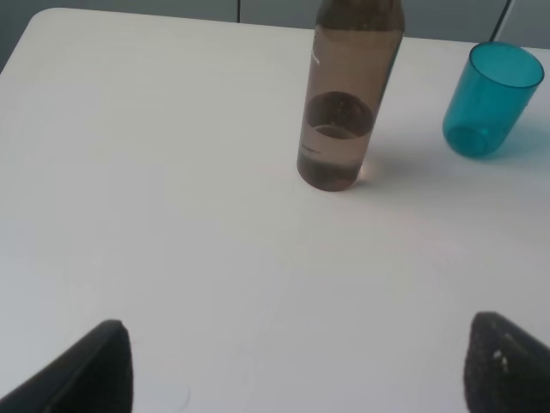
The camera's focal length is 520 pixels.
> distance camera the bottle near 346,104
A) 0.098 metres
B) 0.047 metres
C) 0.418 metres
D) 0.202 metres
C)
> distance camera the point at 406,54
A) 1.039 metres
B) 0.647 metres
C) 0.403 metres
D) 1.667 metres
B)
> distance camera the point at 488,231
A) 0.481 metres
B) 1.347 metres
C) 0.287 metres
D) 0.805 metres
A)
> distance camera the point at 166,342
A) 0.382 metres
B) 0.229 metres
A)
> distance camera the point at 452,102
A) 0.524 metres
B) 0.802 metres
A)
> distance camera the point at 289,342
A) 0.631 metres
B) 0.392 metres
B)
